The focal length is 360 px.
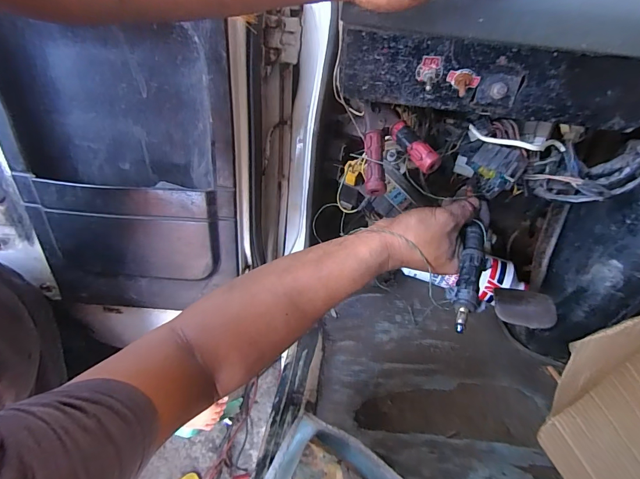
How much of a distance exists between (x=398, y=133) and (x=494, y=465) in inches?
17.44

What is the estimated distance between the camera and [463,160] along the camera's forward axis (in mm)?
498

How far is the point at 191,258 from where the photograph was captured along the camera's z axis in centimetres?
58.3

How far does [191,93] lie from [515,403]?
654 millimetres

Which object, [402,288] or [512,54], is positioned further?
[402,288]

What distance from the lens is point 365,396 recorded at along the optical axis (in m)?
0.543

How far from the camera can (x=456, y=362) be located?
0.594 m

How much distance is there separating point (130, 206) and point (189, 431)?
1001mm

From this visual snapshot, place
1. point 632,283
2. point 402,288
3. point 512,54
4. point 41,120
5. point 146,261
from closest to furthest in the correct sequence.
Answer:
point 512,54, point 632,283, point 41,120, point 146,261, point 402,288

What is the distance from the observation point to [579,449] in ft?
1.461

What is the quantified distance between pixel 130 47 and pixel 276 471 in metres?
0.516

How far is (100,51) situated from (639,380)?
841 mm

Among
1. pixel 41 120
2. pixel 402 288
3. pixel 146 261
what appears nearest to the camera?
pixel 41 120

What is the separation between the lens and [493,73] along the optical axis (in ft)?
1.091

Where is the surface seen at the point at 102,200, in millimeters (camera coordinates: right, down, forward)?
(-314, -57, 517)

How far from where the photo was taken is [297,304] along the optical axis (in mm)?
373

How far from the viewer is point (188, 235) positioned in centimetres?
55.7

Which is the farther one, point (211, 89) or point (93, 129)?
point (93, 129)

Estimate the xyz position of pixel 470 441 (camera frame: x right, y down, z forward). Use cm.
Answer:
(20.8, 27.9, 49.3)

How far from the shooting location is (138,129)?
51.2cm

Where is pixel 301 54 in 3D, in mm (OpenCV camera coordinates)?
(-25, -252, 486)

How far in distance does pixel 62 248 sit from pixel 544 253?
756mm
